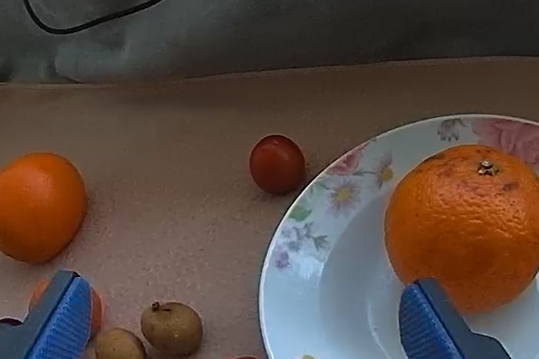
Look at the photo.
### Sweeping a vertical line from the image's left edge toward its right, would it reach the big orange near (472, 214) before the brown small fruit near (170, 328)?
no

### In a frame centered on the big orange near (472, 214) with image x pointing right, is the x coordinate of the brown small fruit near (170, 328) positive or negative?
negative

### If the robot must leave behind whichever item appears nearer the top of the photo, which of the big orange near (472, 214) or the brown small fruit near (170, 328) does it take?
the brown small fruit

